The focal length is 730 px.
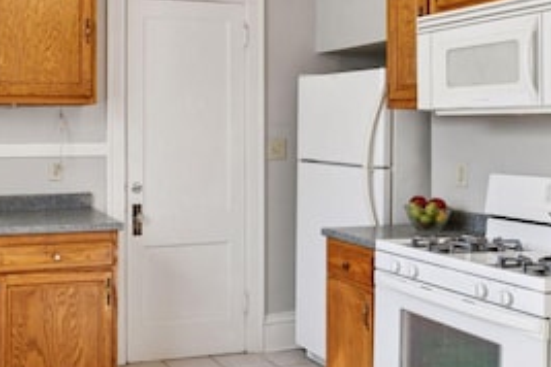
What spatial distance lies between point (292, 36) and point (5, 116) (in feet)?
6.06

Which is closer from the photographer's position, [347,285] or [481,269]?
[481,269]

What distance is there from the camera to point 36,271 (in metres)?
3.24

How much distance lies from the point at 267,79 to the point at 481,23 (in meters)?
1.76

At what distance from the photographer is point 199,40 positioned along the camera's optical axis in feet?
13.9

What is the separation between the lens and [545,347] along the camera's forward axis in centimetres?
239

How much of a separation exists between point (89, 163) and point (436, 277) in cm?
204

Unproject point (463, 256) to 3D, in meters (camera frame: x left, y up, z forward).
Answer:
(-0.64, -0.25, 2.79)

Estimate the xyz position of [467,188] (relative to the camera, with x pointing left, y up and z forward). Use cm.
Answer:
(-85, -2, 359)

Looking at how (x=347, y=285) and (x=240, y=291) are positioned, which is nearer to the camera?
(x=347, y=285)

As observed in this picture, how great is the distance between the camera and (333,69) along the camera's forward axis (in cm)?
473

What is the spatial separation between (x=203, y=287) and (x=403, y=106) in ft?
5.41

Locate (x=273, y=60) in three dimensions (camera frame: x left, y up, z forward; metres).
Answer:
(0.02, 0.75, 4.49)

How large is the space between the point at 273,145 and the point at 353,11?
0.91m

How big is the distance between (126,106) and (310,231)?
1272 millimetres

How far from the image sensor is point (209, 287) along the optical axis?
438 cm

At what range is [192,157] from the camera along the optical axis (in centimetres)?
427

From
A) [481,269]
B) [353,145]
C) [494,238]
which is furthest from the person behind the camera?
[353,145]

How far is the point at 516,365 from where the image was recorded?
246cm

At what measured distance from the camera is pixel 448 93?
308 centimetres

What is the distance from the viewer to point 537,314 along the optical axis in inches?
94.4

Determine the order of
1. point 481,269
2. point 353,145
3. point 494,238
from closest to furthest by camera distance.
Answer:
point 481,269
point 494,238
point 353,145

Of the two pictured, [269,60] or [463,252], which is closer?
[463,252]
